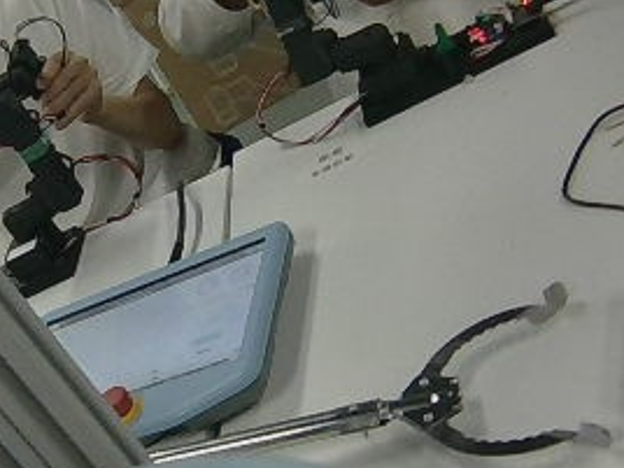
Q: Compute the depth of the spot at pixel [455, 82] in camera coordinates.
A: approx. 108.3 centimetres
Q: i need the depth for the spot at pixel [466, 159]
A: approx. 97.3 centimetres
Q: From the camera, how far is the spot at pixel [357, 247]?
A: approx. 94.8 centimetres
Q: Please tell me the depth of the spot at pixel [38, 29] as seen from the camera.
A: approx. 146.6 centimetres
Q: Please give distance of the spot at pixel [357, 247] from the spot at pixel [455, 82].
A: approx. 23.3 centimetres
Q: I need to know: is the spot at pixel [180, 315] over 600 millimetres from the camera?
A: yes
